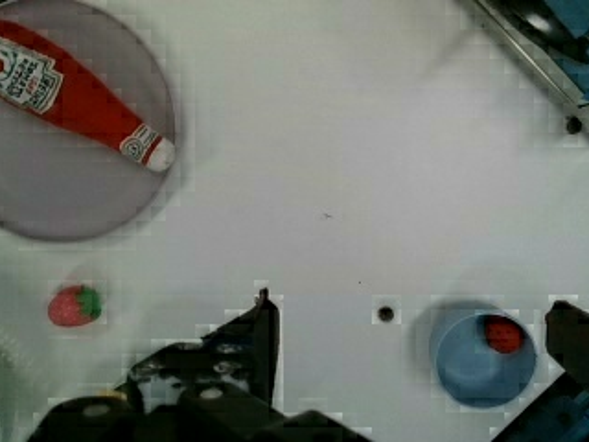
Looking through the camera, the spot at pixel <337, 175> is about 59.3 cm away.
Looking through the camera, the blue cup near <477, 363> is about 58.4 cm away.
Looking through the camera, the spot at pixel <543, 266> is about 59.1 cm away.
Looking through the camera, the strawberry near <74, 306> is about 55.4 cm away.
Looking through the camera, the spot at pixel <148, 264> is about 58.4 cm away.
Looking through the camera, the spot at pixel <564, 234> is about 59.3 cm away.
